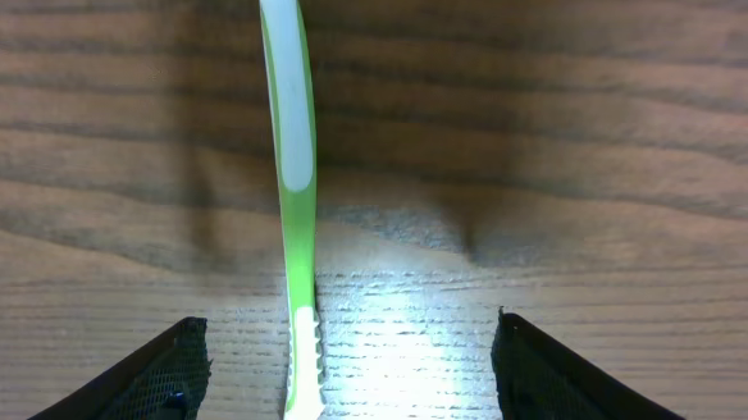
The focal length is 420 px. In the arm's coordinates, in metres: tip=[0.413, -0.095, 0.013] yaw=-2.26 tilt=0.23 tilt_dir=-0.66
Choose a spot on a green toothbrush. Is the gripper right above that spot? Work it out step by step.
Green toothbrush: at (284, 54)
Going straight down, the gripper lands at: (338, 292)
Offset right in the image ≈ -0.013 m
Offset up in the image ≈ 0.063 m
Image right, in the arm's axes = (cos(yaw), sin(yaw)) = (cos(-2.26), sin(-2.26)) = (-0.636, -0.772)
Image up, in the arm's axes = (-sin(yaw), cos(yaw)) = (0.772, -0.636)
Move = offset right × image right + offset up × image up = -0.013 × (-0.636, -0.772) + 0.063 × (0.772, -0.636) = (0.057, -0.030) m
Target = tip + move = (0.413, -0.095) + (0.057, -0.030) = (0.470, -0.125) m
Distance to move = √(0.057² + (-0.030)²) = 0.064 m
Lined up (within 0.02 m)? 0.064 ≥ 0.02, so no
